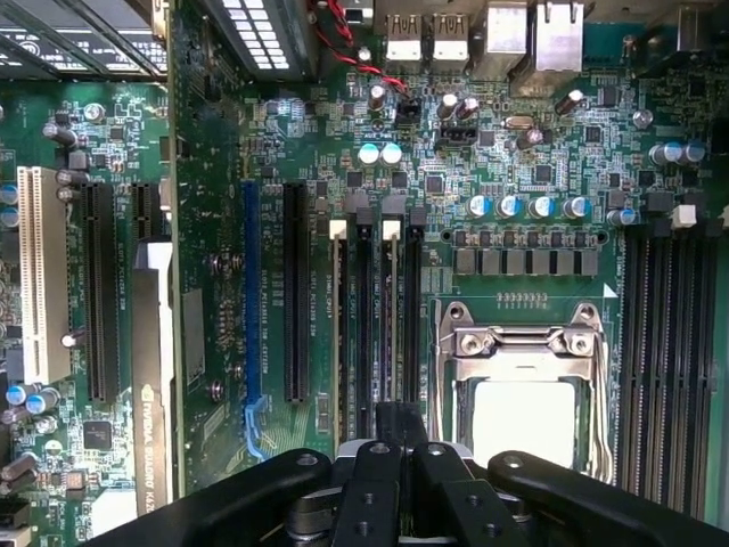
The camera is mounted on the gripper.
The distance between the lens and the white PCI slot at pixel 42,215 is 0.17 m.
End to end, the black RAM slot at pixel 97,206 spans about 0.09 m.
